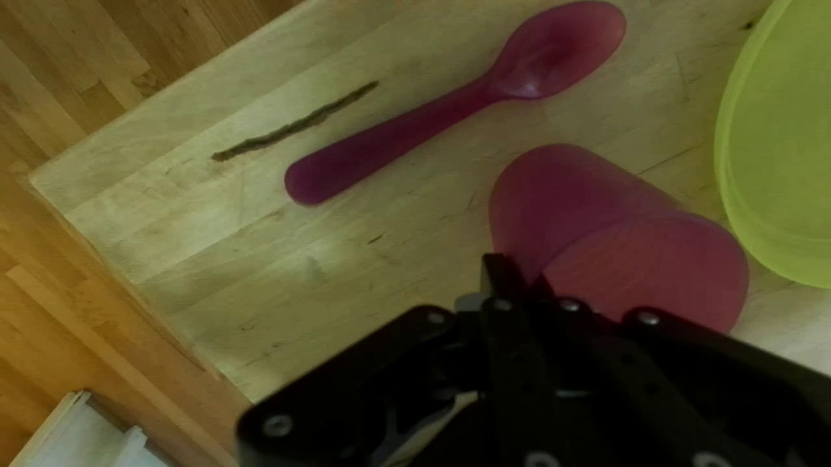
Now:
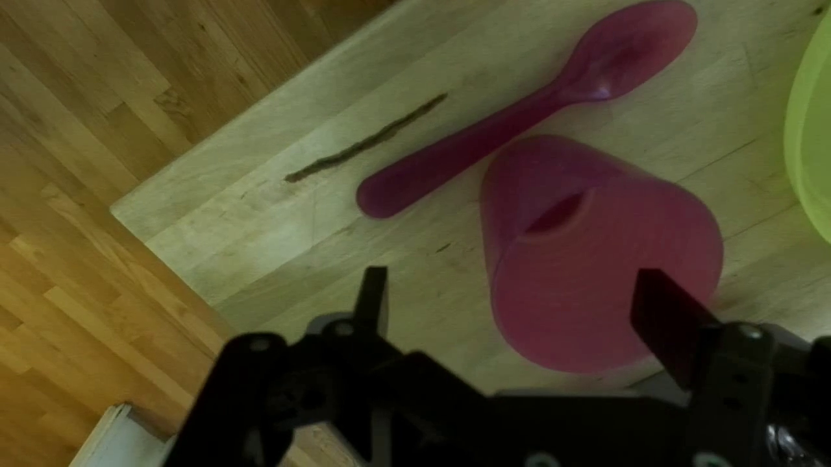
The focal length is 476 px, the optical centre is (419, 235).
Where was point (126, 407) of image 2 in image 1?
[85, 394]
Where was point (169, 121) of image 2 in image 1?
hidden
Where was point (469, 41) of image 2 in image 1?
[401, 30]
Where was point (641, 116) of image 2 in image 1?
[574, 118]
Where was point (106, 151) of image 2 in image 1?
[80, 130]
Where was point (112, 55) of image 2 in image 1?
[91, 33]
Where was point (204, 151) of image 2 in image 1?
[127, 123]
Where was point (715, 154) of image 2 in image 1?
[647, 161]
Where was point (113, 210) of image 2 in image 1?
[31, 178]
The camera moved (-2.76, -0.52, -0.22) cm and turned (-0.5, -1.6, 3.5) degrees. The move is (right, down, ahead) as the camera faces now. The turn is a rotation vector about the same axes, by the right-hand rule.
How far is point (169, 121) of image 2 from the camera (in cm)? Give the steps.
Match in image 1: hidden, so can't triangulate
Depth ≈ 106.0 cm
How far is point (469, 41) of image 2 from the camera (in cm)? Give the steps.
Match in image 1: (401, 30)
Lens distortion: small
Without the rotation = (401, 30) rotated by (0.5, 1.6, -3.5) degrees = (402, 26)
Disparity in x = 402 - 469 = -67 px
Pixels from centre = 402 - 419 = -17 px
Depth = (focal length × move right - pixels from centre × move ahead) / disparity = (476 × (-2.76) - (-17) × (-0.22)) / (-67) = (-1313.76 - 3.74) / (-67) = -1317.5 / (-67) = 19.7 cm
